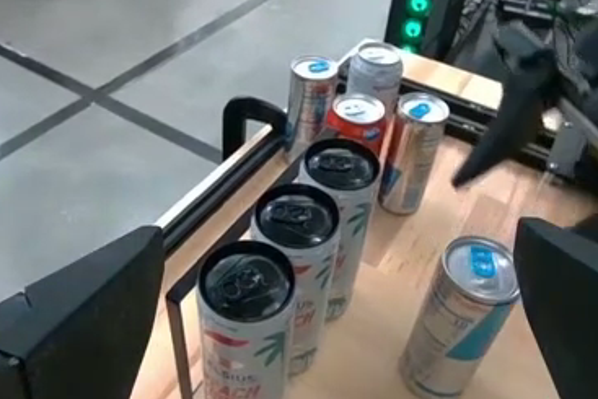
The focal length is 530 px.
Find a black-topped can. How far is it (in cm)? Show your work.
Pixel: (248, 284)
Edge pixels: (201, 342), (287, 342)
Apparent size = 287 − 201 = 86 px
Physical size ≈ 4.8 cm
Depth = focal length × physical size ÷ apparent size = 530 × 4.8 ÷ 86 = 29.6 cm
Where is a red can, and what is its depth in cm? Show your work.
Pixel: (357, 121)
Edge pixels: (332, 103), (385, 132)
Apparent size = √((385 − 332)² + (132 − 103)²) = 60 px
Physical size ≈ 6.3 cm
Depth = focal length × physical size ÷ apparent size = 530 × 6.3 ÷ 60 = 55.6 cm
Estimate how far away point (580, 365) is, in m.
0.084
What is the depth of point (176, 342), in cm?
33.6
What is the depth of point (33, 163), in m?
1.897
